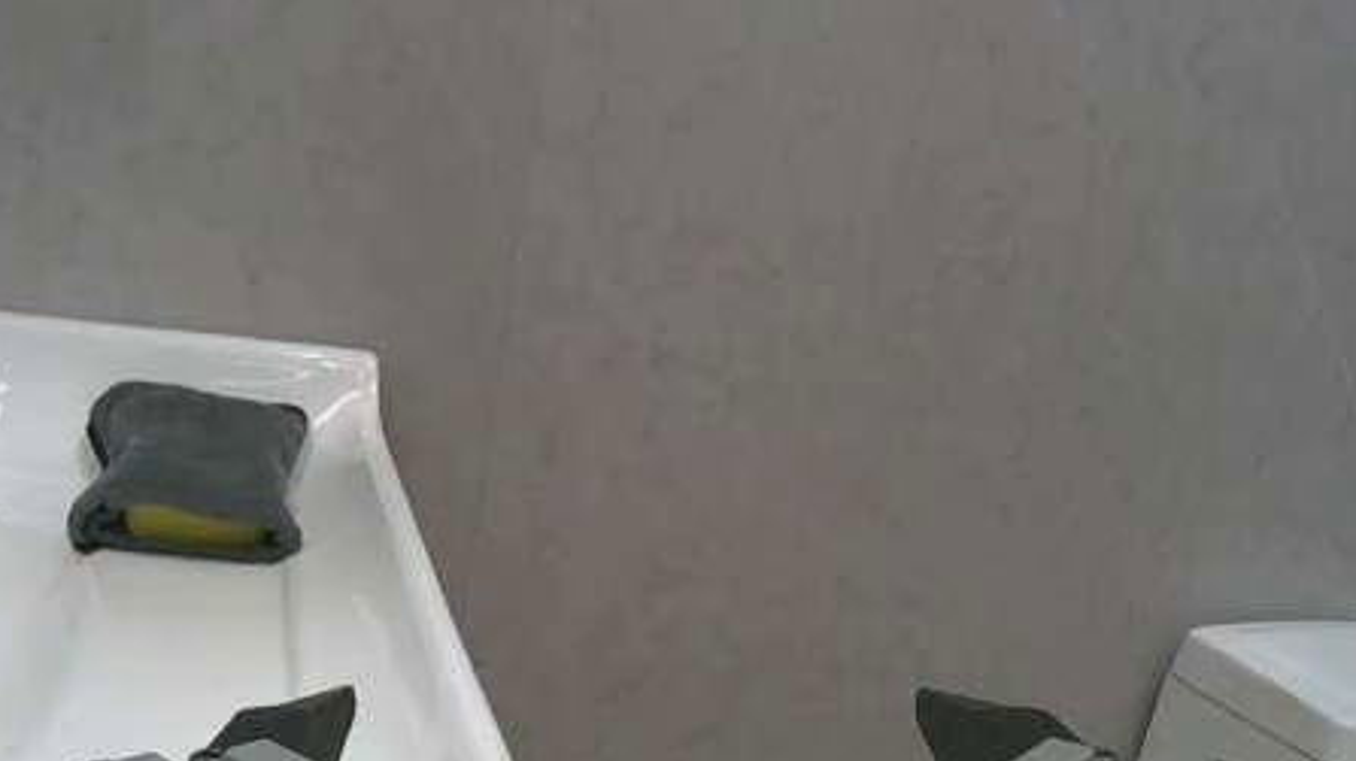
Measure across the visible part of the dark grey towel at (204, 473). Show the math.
True size ≈ 8.8 cm
Opposite edges: (103, 465), (290, 480)
Size in the image = √((290 − 103)² + (480 − 465)²) = 188 px
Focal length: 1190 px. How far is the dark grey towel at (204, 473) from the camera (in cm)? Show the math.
Depth = focal length × true size ÷ size in the image = 1190 × 8.8 ÷ 188 = 55.7 cm
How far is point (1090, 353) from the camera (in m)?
0.879
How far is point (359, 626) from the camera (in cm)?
46.0
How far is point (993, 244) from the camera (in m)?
0.834
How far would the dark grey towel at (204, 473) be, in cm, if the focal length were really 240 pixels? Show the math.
Depth = focal length × true size ÷ size in the image = 240 × 8.8 ÷ 188 = 11.2 cm
